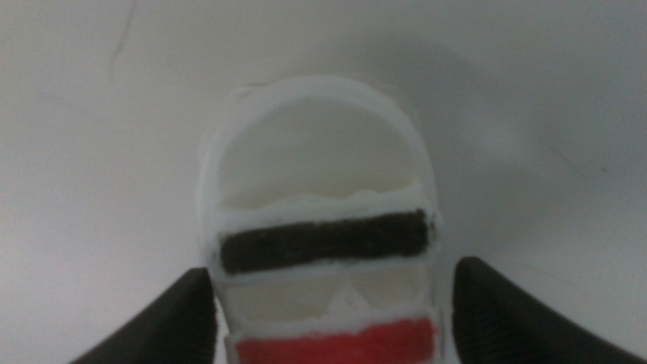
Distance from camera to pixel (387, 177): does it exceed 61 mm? Yes.
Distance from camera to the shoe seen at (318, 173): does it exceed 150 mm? No.
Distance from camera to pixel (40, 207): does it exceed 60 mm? Yes.
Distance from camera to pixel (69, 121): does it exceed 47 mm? Yes.
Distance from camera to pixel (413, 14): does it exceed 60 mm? Yes.
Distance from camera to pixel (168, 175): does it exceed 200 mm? No.
